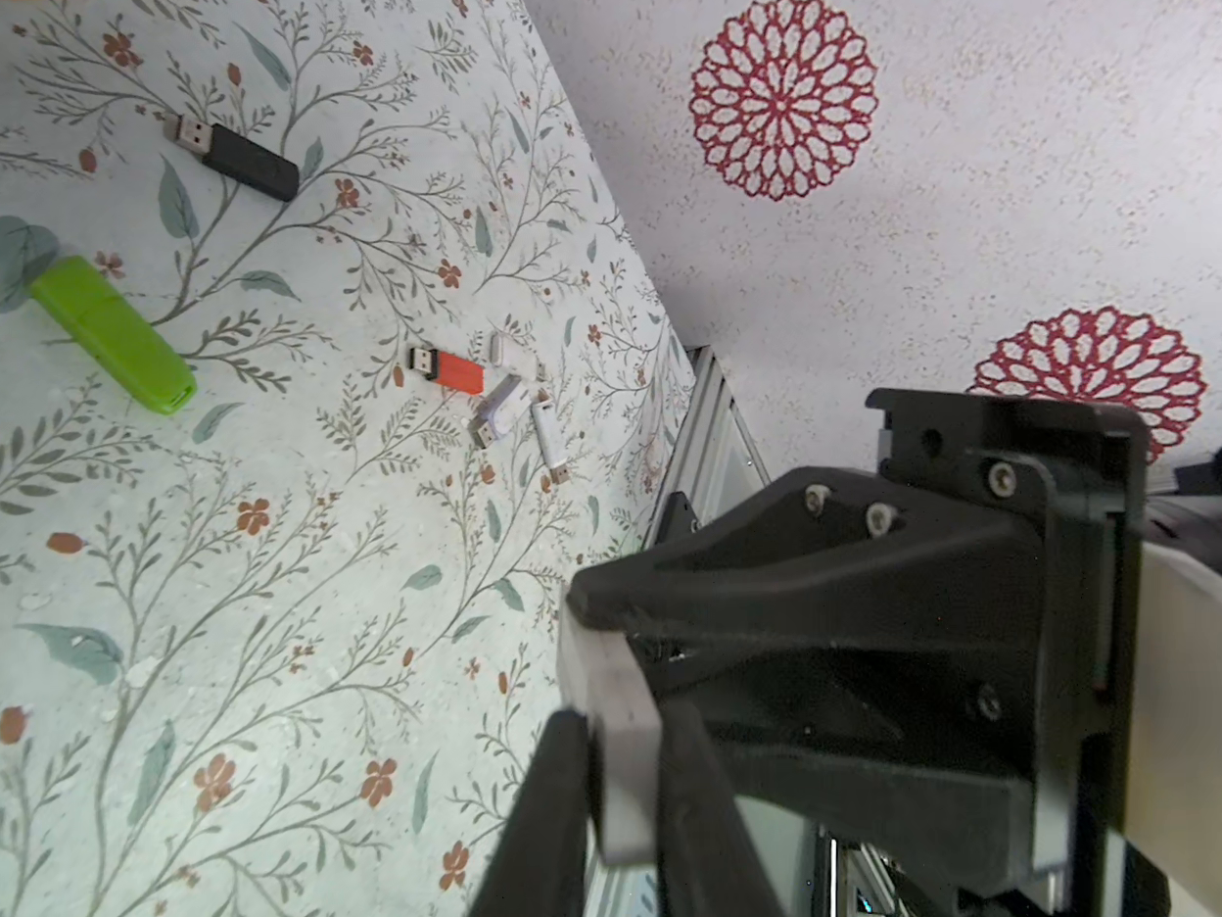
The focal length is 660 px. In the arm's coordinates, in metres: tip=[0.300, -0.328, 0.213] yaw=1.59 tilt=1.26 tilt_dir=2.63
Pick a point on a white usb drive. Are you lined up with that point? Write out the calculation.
White usb drive: pixel (623, 701)
Where the gripper would land if lowered vertically: (46, 744)
Gap right in the picture ≈ -0.007 m (measured parallel to the ground, though from here the point appears right of the landing spot)
Gap up in the picture ≈ 0.005 m
Picture right, in the arm's axes = (cos(yaw), sin(yaw)) = (cos(1.59), sin(1.59)) = (-0.019, 1.000)
Picture up, in the arm's axes = (-sin(yaw), cos(yaw)) = (-1.000, -0.019)
Move = gap right · picture right + gap up · picture up = -0.007 · (-0.019, 1.000) + 0.005 · (-1.000, -0.019) = (-0.005, -0.007) m
Target = tip + move = (0.300, -0.328) + (-0.005, -0.007) = (0.295, -0.335) m
Distance to move = √((-0.005)² + (-0.007)²) = 0.009 m
Lined up (within 0.02 m)? 0.009 < 0.02, so yes
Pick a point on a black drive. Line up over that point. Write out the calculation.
Black drive: pixel (232, 155)
Where the gripper would land if lowered vertically: (46, 744)
Gap right in the picture ≈ -0.011 m (measured parallel to the ground, though from here the point appears right of the landing spot)
Gap up in the picture ≈ 0.203 m
Picture right, in the arm's axes = (cos(yaw), sin(yaw)) = (cos(1.59), sin(1.59)) = (-0.019, 1.000)
Picture up, in the arm's axes = (-sin(yaw), cos(yaw)) = (-1.000, -0.019)
Move = gap right · picture right + gap up · picture up = -0.011 · (-0.019, 1.000) + 0.203 · (-1.000, -0.019) = (-0.203, -0.015) m
Target = tip + move = (0.300, -0.328) + (-0.203, -0.015) = (0.097, -0.343) m
Distance to move = √((-0.203)² + (-0.015)²) = 0.204 m
Already lined up (within 0.02 m)? 0.204 ≥ 0.02, so no
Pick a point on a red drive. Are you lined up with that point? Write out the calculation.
Red drive: pixel (446, 371)
Where the gripper would land if lowered vertically: (46, 744)
Gap right in the picture ≈ 0.124 m
Gap up in the picture ≈ 0.173 m
Picture right, in the arm's axes = (cos(yaw), sin(yaw)) = (cos(1.59), sin(1.59)) = (-0.019, 1.000)
Picture up, in the arm's axes = (-sin(yaw), cos(yaw)) = (-1.000, -0.019)
Move = gap right · picture right + gap up · picture up = 0.124 · (-0.019, 1.000) + 0.173 · (-1.000, -0.019) = (-0.175, 0.121) m
Target = tip + move = (0.300, -0.328) + (-0.175, 0.121) = (0.125, -0.207) m
Distance to move = √((-0.175)² + 0.121²) = 0.213 m
Lined up (within 0.02 m)? 0.213 ≥ 0.02, so no
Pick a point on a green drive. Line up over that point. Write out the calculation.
Green drive: pixel (112, 332)
Where the gripper would land if lowered vertically: (46, 744)
Gap right in the picture ≈ -0.025 m (measured parallel to the ground, though from here the point appears right of the landing spot)
Gap up in the picture ≈ 0.116 m
Picture right, in the arm's axes = (cos(yaw), sin(yaw)) = (cos(1.59), sin(1.59)) = (-0.019, 1.000)
Picture up, in the arm's axes = (-sin(yaw), cos(yaw)) = (-1.000, -0.019)
Move = gap right · picture right + gap up · picture up = -0.025 · (-0.019, 1.000) + 0.116 · (-1.000, -0.019) = (-0.116, -0.027) m
Target = tip + move = (0.300, -0.328) + (-0.116, -0.027) = (0.184, -0.355) m
Distance to move = √((-0.116)² + (-0.027)²) = 0.119 m
Already lined up (within 0.02 m)? 0.119 ≥ 0.02, so no
